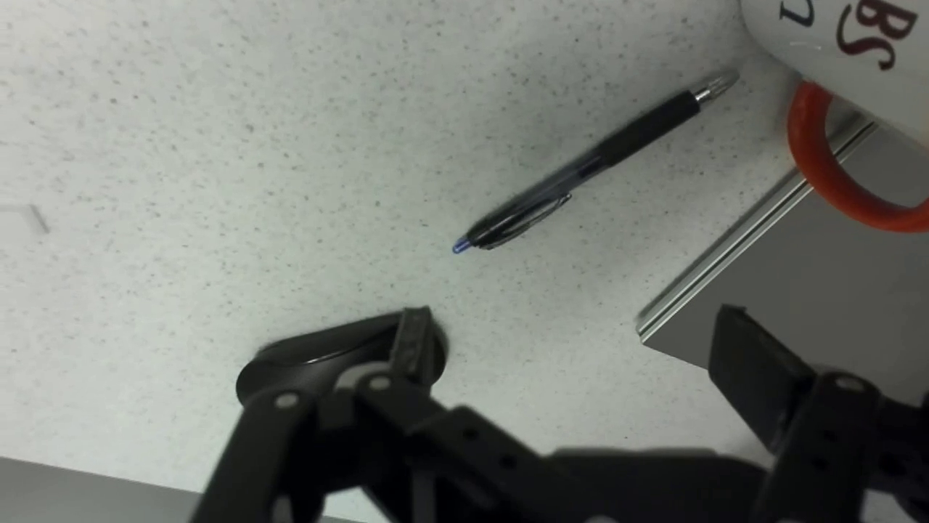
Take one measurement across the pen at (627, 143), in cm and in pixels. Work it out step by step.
True span ~ 14.4 cm
Edge pixels: (459, 253), (737, 72)
Apparent span = sqrt((737 - 459)**2 + (253 - 72)**2) = 332 px
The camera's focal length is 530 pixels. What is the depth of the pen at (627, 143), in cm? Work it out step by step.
Distance = focal length * true span / apparent span = 530 * 14.4 / 332 = 23.0 cm
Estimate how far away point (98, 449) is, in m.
0.33
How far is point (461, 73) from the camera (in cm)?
20.7
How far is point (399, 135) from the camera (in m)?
0.22
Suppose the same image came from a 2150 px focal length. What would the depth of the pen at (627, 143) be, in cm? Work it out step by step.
Distance = focal length * true span / apparent span = 2150 * 14.4 / 332 = 93.3 cm
